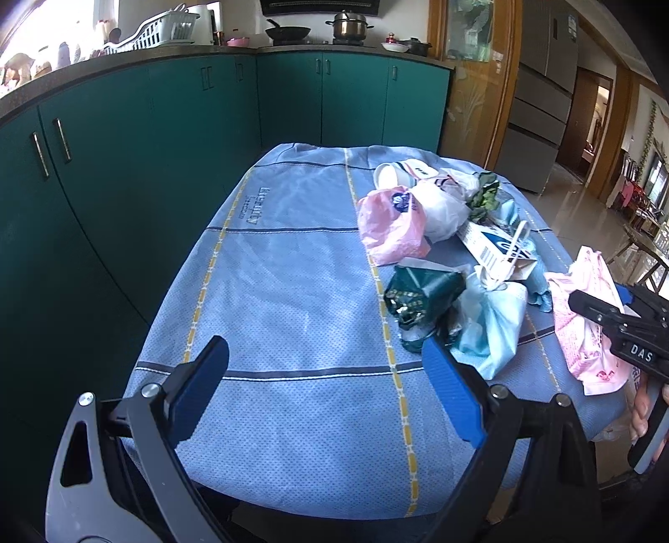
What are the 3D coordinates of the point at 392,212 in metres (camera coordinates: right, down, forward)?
(0.061, -0.050, 0.219)

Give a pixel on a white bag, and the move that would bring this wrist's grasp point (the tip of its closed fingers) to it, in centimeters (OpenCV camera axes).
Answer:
(439, 209), offset (11.4, -9.3, 10.1)

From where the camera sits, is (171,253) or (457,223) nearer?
(457,223)

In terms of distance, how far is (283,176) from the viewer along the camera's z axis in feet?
1.21

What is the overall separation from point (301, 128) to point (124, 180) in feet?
4.47

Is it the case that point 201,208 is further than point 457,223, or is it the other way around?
point 201,208

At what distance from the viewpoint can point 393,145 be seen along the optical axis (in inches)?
63.95

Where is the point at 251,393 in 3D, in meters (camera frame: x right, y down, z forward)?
(-0.049, 0.086, 0.157)

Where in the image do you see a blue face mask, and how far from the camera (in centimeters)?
(494, 318), 15.8 centimeters

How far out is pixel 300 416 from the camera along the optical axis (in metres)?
0.15

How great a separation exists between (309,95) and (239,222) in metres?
1.53

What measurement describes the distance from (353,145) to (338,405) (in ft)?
5.85

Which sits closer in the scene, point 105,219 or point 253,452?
point 253,452

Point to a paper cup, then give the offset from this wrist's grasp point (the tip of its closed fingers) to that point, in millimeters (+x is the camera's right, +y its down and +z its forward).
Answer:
[389, 176], offset (84, -153, 176)

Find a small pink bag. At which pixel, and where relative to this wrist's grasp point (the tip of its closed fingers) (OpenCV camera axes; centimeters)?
(391, 228), offset (6.1, -7.1, 9.4)

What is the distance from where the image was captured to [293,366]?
17.3 cm

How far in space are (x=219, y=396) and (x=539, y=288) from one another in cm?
31.5

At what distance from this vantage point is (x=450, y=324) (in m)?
0.16

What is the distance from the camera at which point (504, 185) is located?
40.9cm

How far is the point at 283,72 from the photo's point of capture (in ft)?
4.14

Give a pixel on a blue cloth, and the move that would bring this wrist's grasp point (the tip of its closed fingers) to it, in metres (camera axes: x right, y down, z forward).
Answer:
(293,293), offset (-0.026, -0.014, 0.089)

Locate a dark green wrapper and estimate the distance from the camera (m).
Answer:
[422,299], 0.146 m

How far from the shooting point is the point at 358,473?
0.12 m
